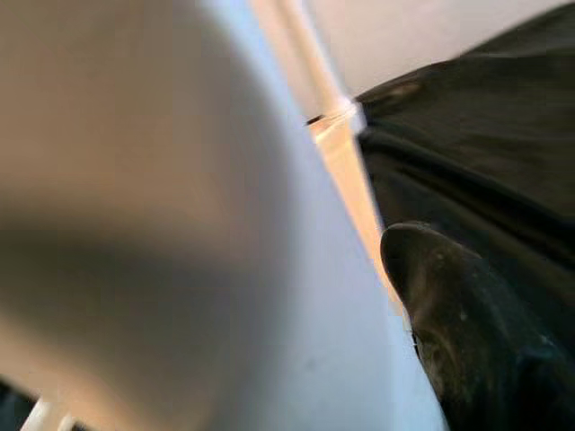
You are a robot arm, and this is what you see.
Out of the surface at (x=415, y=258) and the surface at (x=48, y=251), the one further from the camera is the surface at (x=415, y=258).
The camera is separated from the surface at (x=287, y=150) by 6.1 cm.
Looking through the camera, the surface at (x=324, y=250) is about 6.2 cm away.
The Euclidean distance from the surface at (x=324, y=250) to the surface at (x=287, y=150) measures 1.8 cm.
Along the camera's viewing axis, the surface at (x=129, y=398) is 6.1 cm out.
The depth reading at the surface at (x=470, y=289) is 6.2 cm.
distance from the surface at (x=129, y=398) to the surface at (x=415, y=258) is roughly 6.2 cm
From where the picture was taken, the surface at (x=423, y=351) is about 7.0 cm away.
